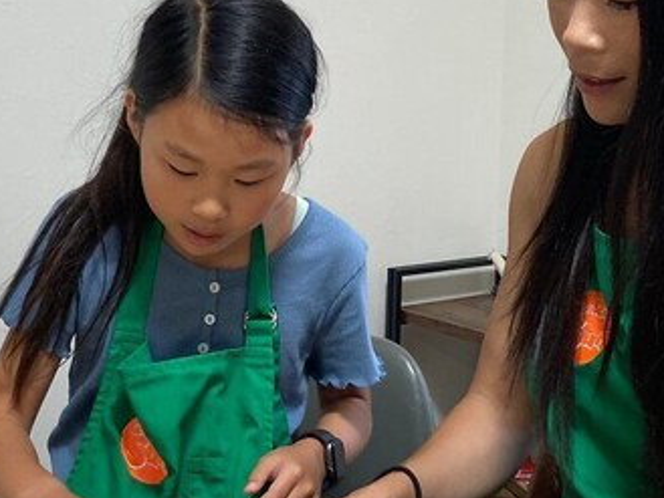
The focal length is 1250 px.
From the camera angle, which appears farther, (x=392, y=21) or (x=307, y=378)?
(x=392, y=21)

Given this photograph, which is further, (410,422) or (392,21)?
(392,21)

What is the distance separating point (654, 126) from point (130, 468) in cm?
74

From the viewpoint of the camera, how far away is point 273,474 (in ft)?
4.68

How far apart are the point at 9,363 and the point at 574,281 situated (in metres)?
0.72

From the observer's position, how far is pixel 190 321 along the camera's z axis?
62.8 inches

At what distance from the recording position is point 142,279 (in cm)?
157

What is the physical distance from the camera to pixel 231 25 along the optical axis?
57.2 inches

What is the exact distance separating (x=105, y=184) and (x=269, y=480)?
0.44 m

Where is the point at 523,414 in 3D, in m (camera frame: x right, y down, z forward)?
(0.23, 0.20, 1.48)

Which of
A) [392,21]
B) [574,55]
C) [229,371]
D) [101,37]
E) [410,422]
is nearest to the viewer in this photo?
[574,55]

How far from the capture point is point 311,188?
2897mm

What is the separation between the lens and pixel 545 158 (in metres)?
1.51

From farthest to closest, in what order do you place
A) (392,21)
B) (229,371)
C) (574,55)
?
(392,21), (229,371), (574,55)

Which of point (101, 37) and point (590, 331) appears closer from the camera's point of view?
point (590, 331)

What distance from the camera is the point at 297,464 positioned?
145 cm

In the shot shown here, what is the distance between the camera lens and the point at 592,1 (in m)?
1.21

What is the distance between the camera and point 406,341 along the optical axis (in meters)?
3.19

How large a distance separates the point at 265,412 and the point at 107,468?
0.20m

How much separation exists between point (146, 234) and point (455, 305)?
1.66 metres

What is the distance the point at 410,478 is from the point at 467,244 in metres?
1.91

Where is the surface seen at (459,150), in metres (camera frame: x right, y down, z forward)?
(0.32, -0.25, 3.19)

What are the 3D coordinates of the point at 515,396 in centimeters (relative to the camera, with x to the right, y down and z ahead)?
(22, 18, 148)
